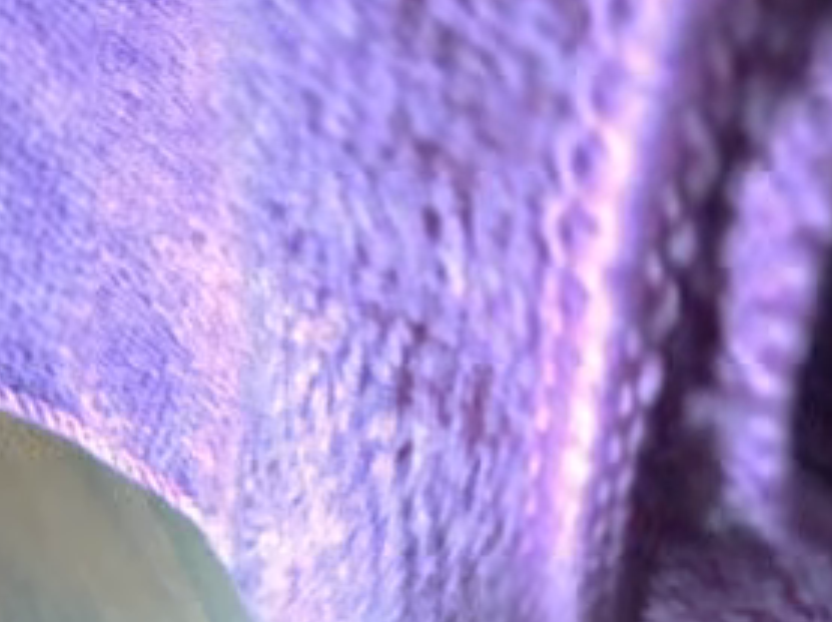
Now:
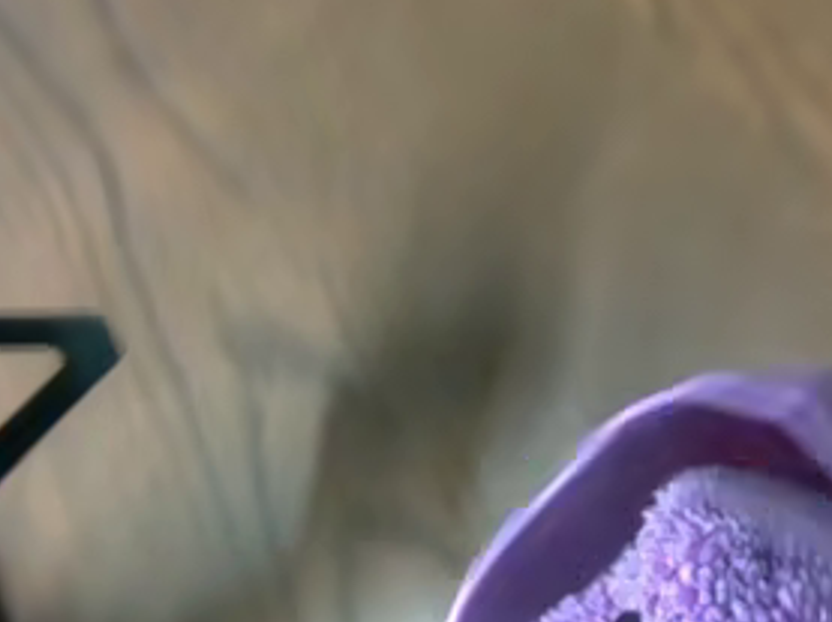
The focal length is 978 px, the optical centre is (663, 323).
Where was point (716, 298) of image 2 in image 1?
out of view
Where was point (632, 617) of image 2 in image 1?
on the gripper
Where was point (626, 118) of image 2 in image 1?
out of view
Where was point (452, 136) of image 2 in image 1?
out of view
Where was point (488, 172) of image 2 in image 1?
out of view
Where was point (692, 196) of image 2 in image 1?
out of view
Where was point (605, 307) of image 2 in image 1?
out of view
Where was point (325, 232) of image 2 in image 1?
out of view
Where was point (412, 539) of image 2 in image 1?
out of view
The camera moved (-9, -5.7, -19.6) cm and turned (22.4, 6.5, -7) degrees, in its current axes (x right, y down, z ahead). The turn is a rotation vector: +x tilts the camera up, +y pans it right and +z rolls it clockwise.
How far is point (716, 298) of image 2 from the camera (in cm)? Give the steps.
Same point in image 1: out of view, so can't triangulate
Depth ≈ 34.8 cm
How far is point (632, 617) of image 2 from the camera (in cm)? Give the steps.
Same point in image 1: it moves with the camera, so can't triangulate
Depth ≈ 9.4 cm
